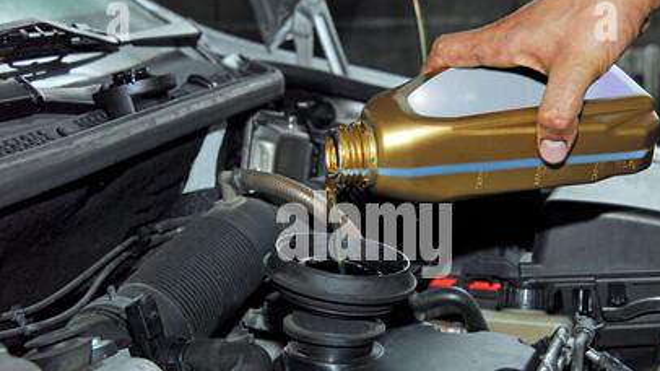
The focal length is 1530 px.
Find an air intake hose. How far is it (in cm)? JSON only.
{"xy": [199, 272], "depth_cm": 125.7}
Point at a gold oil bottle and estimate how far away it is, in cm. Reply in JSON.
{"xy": [485, 135], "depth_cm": 115.5}
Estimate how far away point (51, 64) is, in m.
1.325
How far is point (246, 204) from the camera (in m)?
1.370
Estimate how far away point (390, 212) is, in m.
1.355
